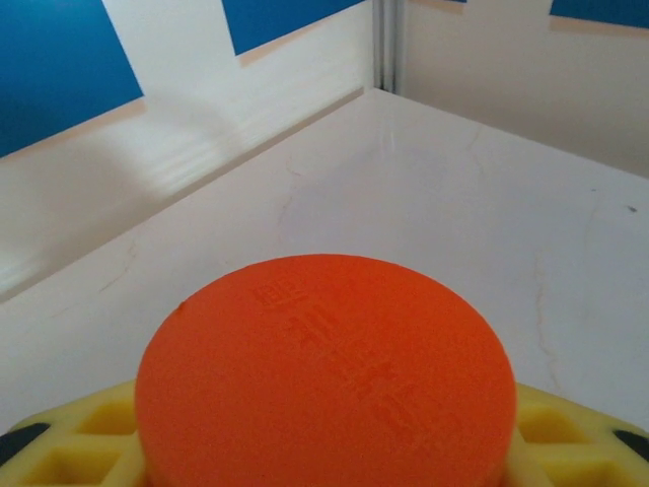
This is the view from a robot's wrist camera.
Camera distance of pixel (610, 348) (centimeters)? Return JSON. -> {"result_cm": 30.9}
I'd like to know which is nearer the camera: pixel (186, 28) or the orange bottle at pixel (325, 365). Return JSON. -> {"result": "orange bottle at pixel (325, 365)"}
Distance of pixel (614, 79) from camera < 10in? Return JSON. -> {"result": false}
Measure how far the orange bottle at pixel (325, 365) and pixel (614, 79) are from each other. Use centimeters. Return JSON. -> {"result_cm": 56.4}
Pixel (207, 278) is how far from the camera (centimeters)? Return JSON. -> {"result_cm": 40.8}
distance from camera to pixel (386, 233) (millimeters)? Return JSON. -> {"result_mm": 426}
